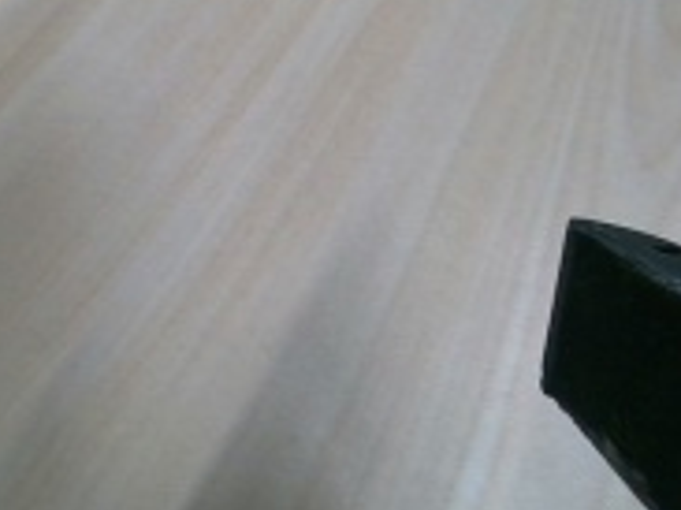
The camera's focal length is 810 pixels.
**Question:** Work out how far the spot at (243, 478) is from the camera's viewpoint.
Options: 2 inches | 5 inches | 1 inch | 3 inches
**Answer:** 5 inches

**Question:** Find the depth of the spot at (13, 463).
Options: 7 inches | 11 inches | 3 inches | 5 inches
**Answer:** 5 inches

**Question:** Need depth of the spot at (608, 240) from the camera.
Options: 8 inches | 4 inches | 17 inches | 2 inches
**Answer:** 4 inches

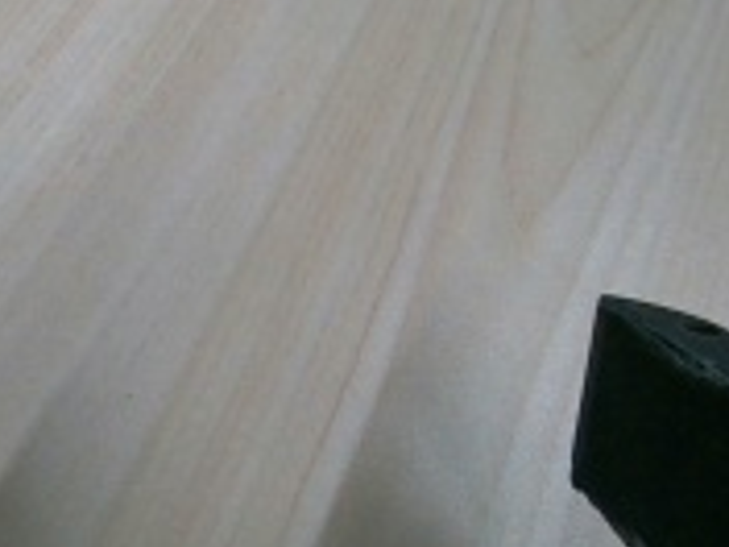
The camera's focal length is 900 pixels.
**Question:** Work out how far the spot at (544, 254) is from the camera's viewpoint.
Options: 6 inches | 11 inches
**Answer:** 6 inches

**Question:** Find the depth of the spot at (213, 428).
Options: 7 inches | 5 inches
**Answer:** 5 inches

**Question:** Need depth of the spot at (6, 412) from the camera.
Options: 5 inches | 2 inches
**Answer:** 5 inches

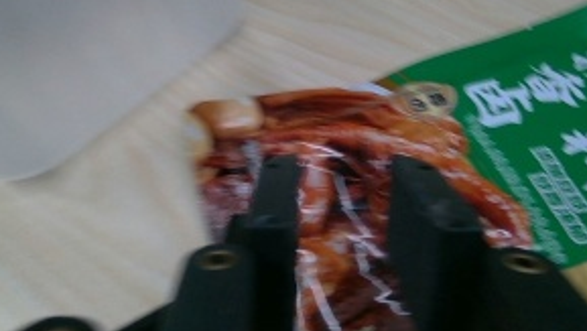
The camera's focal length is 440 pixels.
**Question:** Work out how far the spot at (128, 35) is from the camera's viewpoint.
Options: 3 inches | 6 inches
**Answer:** 6 inches

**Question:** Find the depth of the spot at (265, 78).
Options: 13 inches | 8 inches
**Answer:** 8 inches

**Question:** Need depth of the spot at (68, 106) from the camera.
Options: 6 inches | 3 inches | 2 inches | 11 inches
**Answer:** 6 inches

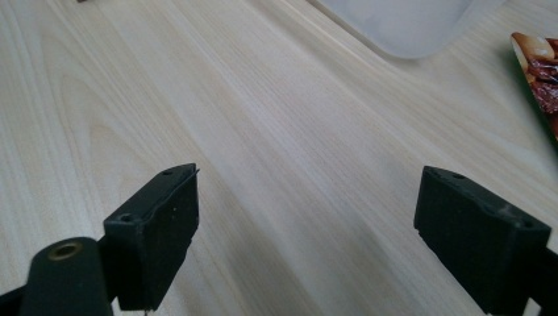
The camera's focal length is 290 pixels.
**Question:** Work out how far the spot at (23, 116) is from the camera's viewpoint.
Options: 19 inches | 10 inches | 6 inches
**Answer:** 6 inches

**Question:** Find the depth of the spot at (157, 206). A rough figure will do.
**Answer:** 3 inches

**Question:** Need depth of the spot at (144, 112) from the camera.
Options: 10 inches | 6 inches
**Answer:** 6 inches

